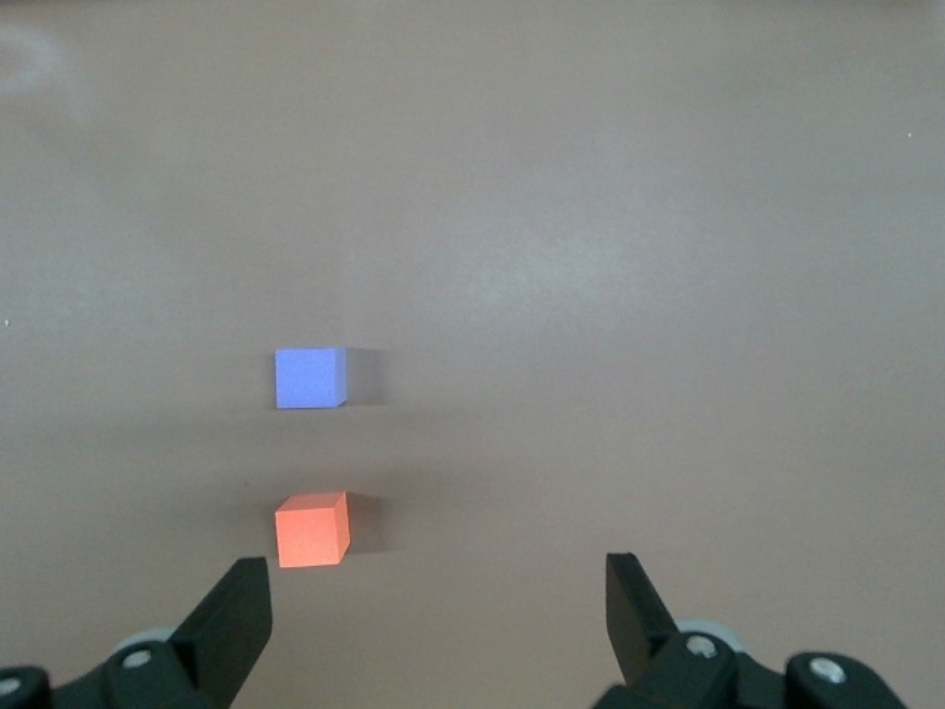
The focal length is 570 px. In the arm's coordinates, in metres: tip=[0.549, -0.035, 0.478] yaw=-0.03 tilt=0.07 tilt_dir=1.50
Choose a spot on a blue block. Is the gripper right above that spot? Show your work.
Blue block: pixel (310, 375)
Where the gripper would land: (461, 392)
Error right in the picture: about -0.152 m
Error up in the picture: about 0.025 m
Picture right, in the arm's axes = (cos(yaw), sin(yaw)) = (cos(-0.03), sin(-0.03)) = (1.000, -0.030)
Picture up, in the arm's axes = (-sin(yaw), cos(yaw)) = (0.030, 1.000)
Move = error right * picture right + error up * picture up = -0.152 * (1.000, -0.030) + 0.025 * (0.030, 1.000) = (-0.151, 0.030) m
Target = tip + move = (0.549, -0.035) + (-0.151, 0.030) = (0.398, -0.005) m
Distance to move = sqrt((-0.151)^2 + 0.030^2) = 0.154 m
Lined up (within 0.02 m)? 0.154 >= 0.02, so no
